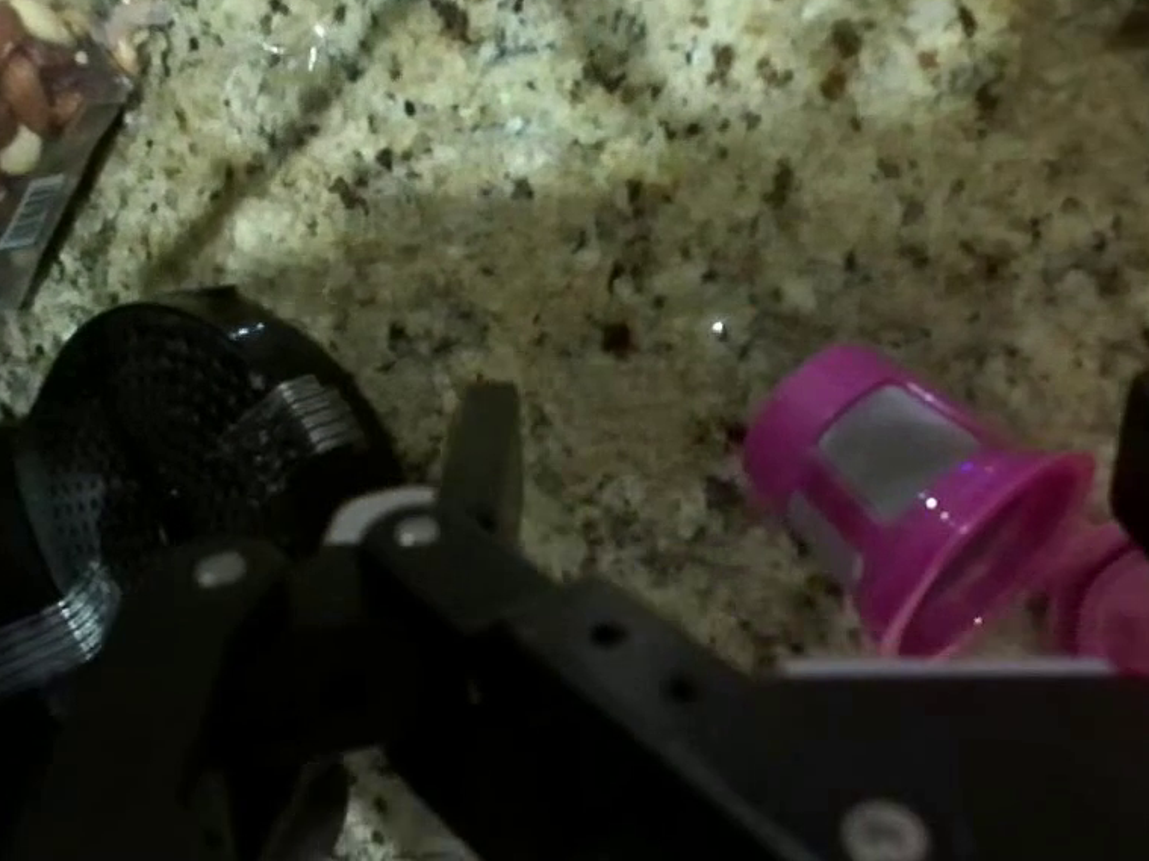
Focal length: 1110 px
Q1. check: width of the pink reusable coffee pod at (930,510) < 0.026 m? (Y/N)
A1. N.

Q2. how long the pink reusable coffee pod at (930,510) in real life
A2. Approximately 0.061 m.

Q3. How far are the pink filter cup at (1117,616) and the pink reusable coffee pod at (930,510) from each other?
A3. Approximately 0.056 m.

